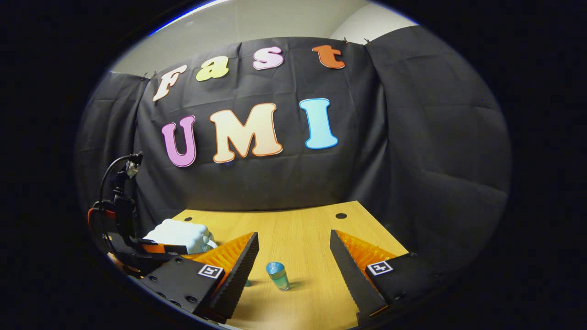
Q1. Depth estimate for pixel (287, 268), please. Use cm.
A1. 37 cm

Q2. Would you say pixel (380, 259) lies more than 14 cm from where the camera is?
A2. No

Q3. Check which of pixel (368, 192) and pixel (332, 213) is farther from the camera.
A3. Pixel (368, 192)

Q4. What distance is pixel (399, 194) from the camera at, in cm?
A4. 74 cm

